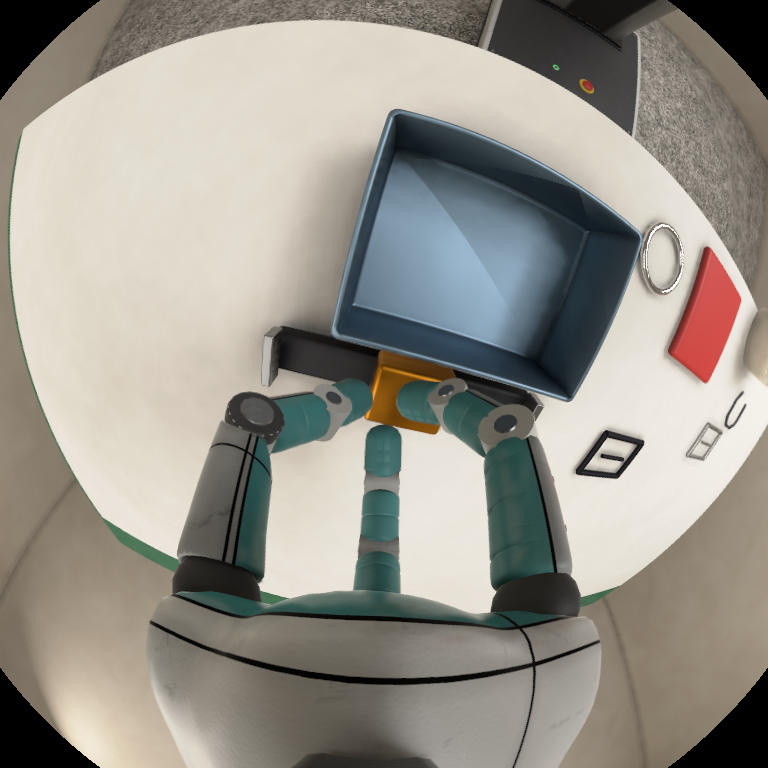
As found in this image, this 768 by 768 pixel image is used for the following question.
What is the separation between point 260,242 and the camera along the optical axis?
0.143m

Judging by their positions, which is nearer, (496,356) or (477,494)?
(496,356)

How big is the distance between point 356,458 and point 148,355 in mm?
194

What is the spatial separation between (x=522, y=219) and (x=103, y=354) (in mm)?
352

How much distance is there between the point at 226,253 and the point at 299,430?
0.130 meters

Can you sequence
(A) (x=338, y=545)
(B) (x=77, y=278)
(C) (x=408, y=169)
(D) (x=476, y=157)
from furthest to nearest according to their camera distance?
1. (A) (x=338, y=545)
2. (B) (x=77, y=278)
3. (C) (x=408, y=169)
4. (D) (x=476, y=157)

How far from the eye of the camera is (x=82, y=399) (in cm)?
20.8

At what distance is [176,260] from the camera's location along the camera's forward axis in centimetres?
14.5

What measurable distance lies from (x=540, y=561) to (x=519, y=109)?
0.668ft

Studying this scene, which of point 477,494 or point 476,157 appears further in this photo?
point 477,494

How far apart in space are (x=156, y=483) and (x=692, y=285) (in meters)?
0.601

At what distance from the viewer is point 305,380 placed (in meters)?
0.188

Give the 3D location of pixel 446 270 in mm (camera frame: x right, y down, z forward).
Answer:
(34, -63, 148)

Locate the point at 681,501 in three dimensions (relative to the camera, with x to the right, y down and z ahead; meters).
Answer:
(0.557, 0.220, 0.296)

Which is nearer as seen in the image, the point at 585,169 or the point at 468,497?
the point at 585,169

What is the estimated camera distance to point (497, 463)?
0.225 ft

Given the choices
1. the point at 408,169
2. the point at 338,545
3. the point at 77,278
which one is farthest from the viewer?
the point at 338,545

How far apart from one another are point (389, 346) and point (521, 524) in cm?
8.8

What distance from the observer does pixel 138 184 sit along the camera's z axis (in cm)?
11.3

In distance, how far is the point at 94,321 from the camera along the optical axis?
0.162 meters

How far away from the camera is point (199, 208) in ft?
0.424

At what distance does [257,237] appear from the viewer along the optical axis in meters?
0.141

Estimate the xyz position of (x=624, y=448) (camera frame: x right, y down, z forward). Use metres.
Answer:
(0.247, 0.066, 0.218)
